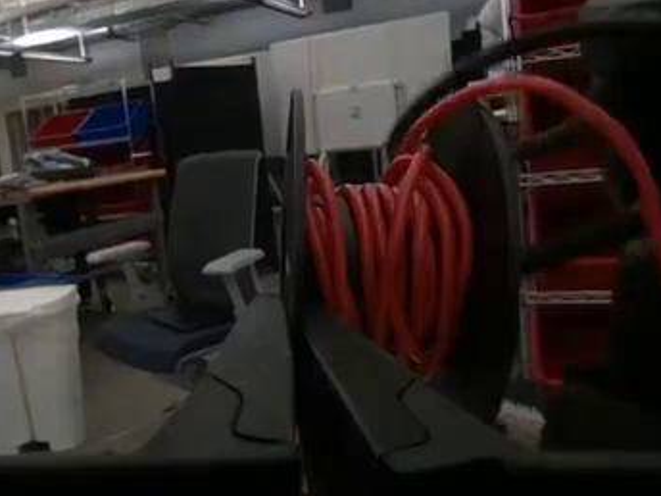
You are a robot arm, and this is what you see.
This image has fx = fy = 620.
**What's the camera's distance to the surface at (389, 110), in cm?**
About 482.6 cm

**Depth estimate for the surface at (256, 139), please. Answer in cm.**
About 479.9 cm

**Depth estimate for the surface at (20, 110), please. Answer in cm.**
About 540.4 cm

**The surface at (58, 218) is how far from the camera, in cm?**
About 361.8 cm

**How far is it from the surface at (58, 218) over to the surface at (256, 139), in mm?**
About 1735 mm

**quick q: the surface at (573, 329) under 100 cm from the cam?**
No

